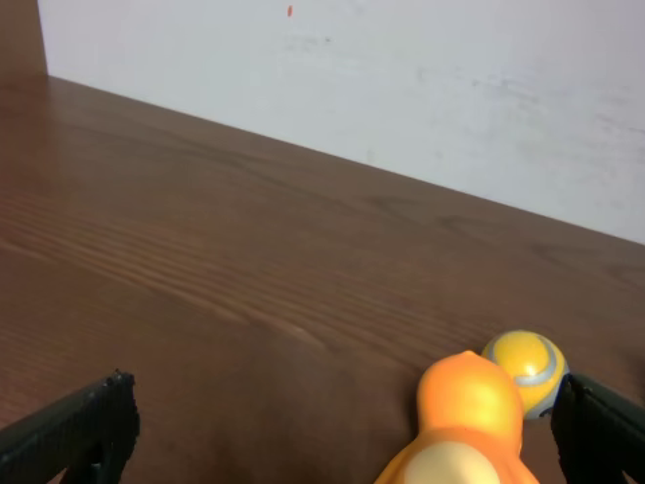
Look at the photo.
Input: If you kept only the pixel columns with index below width / 2, would the orange toy near (462, 451) still be visible?
[1] no [2] yes
Output: [1]
Input: If the orange toy near (462, 451) slid sideways at a constant speed, which way, right or left, would get it out of the photo sooner?
[1] left [2] right
Output: [2]
